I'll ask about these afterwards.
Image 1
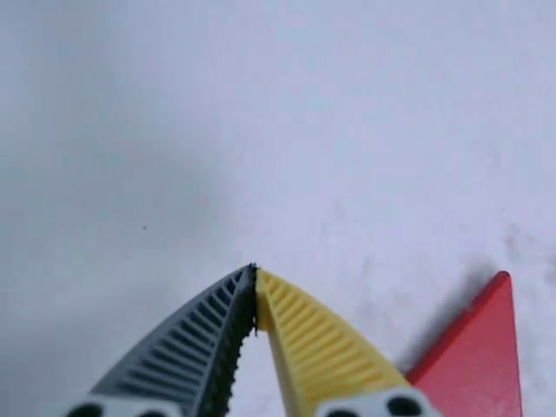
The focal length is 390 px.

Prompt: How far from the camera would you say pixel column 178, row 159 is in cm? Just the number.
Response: 16.6

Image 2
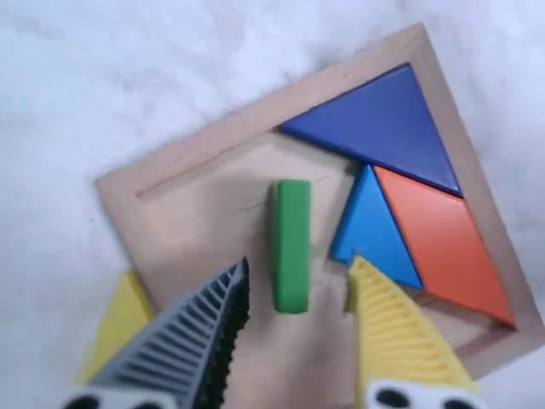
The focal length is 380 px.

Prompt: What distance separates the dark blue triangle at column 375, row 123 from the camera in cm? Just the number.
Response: 12.6

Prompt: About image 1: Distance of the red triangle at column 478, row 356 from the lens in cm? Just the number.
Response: 15.5

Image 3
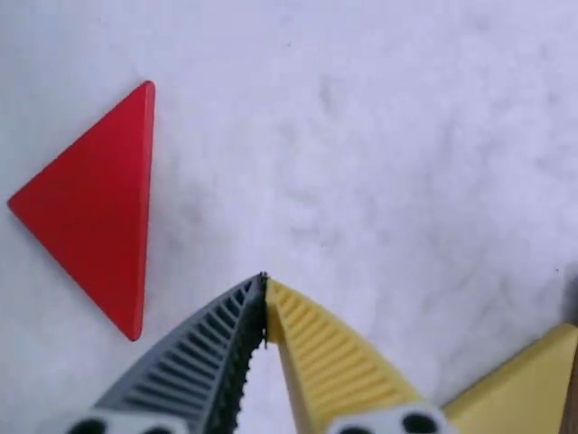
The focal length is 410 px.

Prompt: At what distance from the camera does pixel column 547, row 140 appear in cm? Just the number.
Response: 15.2

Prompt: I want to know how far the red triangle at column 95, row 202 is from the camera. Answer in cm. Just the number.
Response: 14.4

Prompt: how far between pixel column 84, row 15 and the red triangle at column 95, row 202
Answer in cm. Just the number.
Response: 7.2

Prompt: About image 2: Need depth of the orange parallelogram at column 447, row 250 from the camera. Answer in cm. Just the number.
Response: 13.0

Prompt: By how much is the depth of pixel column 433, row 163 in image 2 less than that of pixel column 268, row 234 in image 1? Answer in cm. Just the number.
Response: 3.7

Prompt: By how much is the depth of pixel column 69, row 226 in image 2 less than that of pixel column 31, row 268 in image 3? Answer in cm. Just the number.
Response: 2.4

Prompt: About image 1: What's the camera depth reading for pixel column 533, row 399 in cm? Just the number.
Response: 16.0

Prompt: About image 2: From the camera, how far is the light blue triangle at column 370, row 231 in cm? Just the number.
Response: 12.8

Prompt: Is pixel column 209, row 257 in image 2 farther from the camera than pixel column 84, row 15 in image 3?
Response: No

